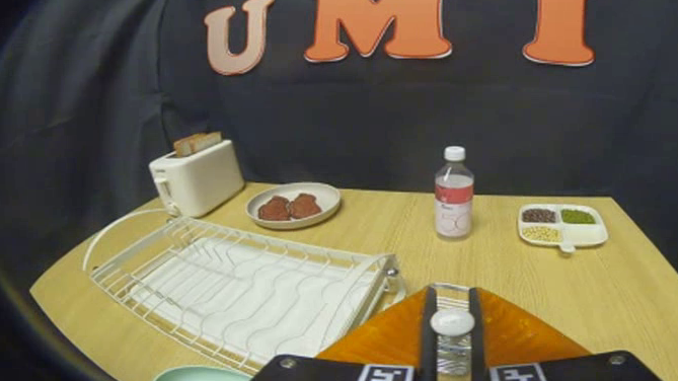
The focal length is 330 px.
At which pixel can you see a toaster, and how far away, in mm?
(196,175), 679 mm

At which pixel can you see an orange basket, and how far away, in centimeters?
(383, 343), 9.7 centimeters

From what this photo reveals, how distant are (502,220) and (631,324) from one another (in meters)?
0.33

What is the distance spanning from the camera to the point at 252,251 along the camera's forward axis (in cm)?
54.5

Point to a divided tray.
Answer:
[562, 224]

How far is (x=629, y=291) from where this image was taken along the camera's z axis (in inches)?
11.54

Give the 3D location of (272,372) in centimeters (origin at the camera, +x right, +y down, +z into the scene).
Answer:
(-2.3, 5.6, 7.8)

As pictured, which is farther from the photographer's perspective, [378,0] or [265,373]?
[378,0]

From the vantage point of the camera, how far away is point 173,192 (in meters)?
0.67

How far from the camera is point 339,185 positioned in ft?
2.88

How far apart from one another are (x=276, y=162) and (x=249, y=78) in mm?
281

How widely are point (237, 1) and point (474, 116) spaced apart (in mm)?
763

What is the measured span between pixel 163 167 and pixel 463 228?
611mm

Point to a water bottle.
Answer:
(454, 194)

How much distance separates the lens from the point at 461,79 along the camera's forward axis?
2.049 feet

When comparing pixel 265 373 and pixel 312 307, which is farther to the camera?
pixel 312 307

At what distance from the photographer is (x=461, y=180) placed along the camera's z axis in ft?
1.51

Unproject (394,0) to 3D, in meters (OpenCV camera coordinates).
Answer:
(0.088, -0.472, 0.607)

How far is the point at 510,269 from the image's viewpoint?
0.41 metres

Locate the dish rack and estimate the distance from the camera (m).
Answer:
(241, 292), 0.450 m

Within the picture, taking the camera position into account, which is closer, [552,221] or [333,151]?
[552,221]

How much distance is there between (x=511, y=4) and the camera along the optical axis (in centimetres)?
50.4
